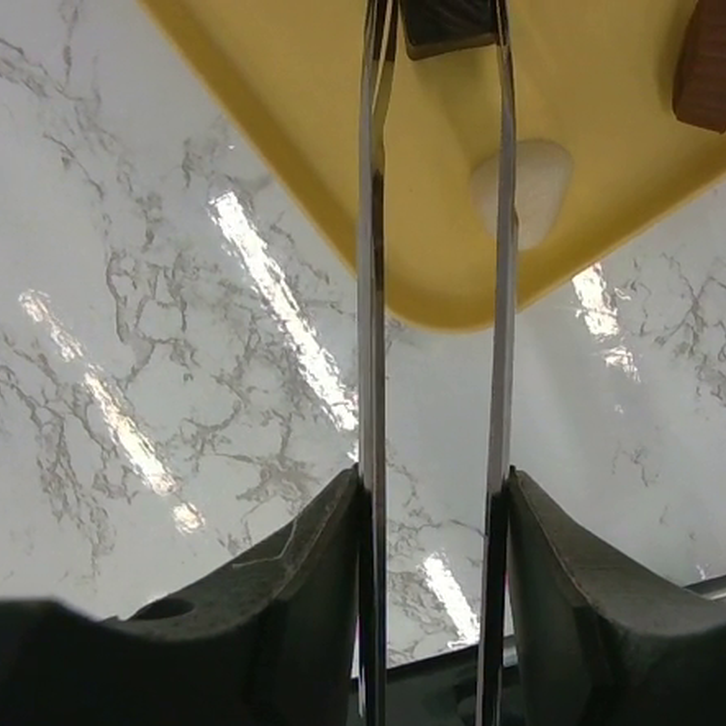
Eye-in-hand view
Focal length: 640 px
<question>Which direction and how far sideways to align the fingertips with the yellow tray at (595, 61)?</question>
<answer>right: 1.9 in</answer>
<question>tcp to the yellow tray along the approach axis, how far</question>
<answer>4.5 in</answer>
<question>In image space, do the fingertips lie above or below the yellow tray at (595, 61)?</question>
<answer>below</answer>
